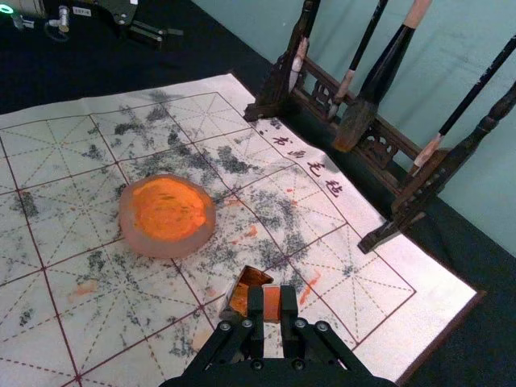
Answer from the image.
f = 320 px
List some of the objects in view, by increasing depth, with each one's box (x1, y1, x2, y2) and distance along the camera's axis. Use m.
white calligraphy felt mat: [0, 75, 477, 387], 0.253 m
round orange paint dish: [119, 174, 215, 258], 0.315 m
calligraphy brush: [332, 0, 431, 152], 0.328 m
calligraphy brush: [327, 0, 389, 121], 0.356 m
dark wooden brush rack: [244, 0, 475, 253], 0.356 m
calligraphy brush: [288, 0, 320, 94], 0.395 m

